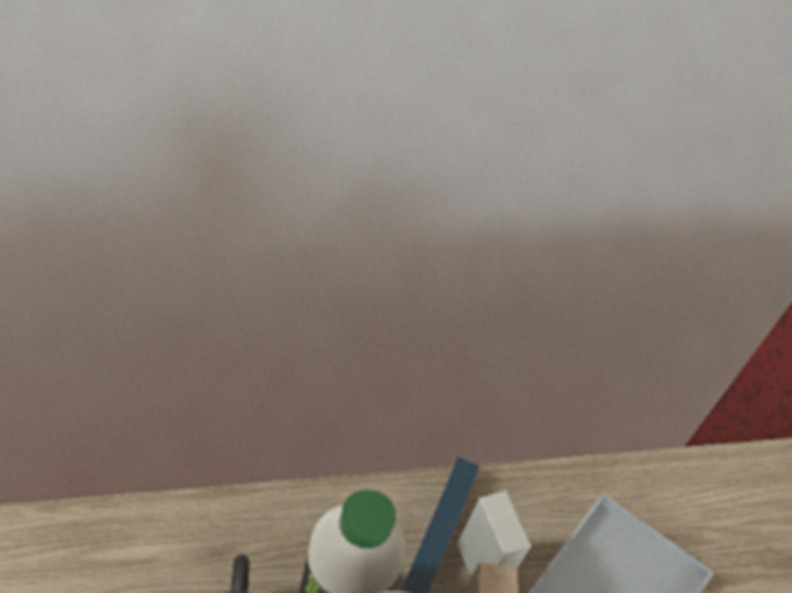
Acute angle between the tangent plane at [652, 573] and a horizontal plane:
0 degrees
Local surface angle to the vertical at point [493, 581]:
90 degrees
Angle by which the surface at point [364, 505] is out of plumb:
90 degrees
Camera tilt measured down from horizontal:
55 degrees
